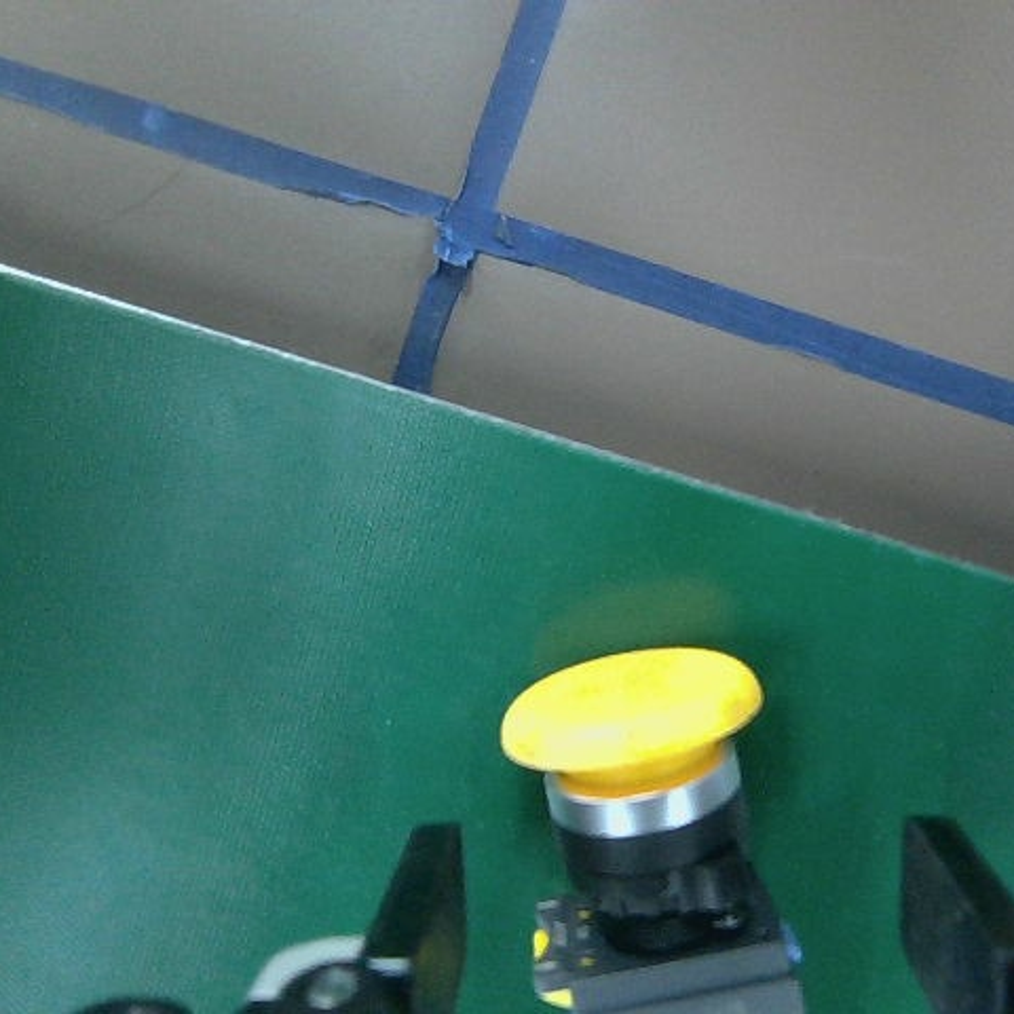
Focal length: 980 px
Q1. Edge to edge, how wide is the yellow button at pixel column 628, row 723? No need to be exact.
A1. 1 inch.

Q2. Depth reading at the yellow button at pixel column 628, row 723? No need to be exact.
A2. 6 inches.

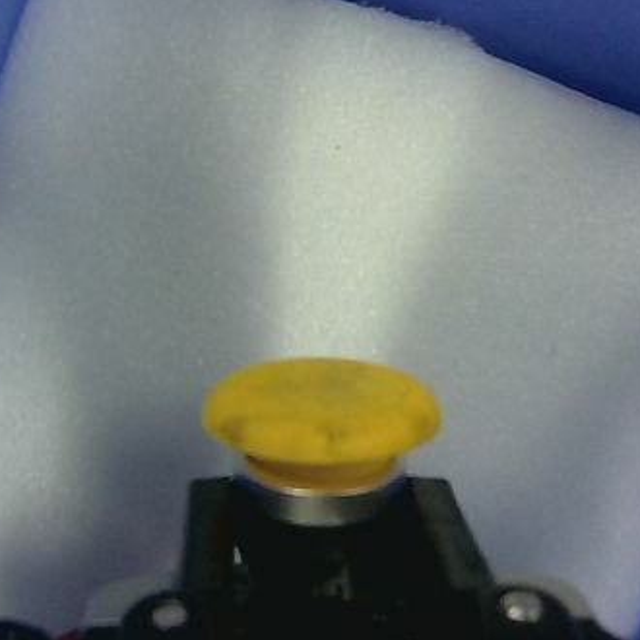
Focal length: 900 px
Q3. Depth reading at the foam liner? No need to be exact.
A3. 8 inches.

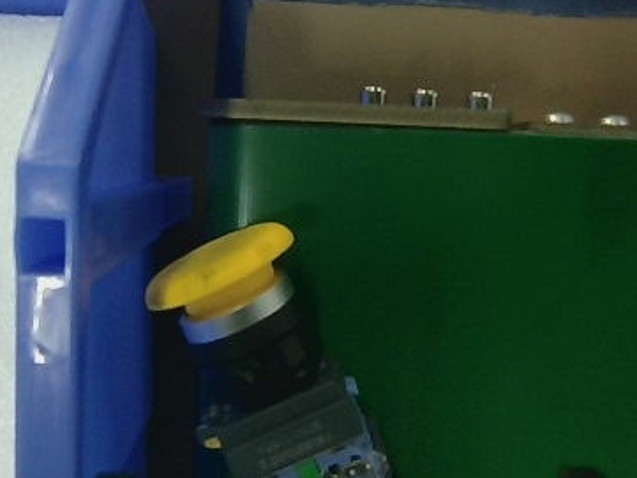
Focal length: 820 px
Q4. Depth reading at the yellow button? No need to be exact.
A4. 8 inches.

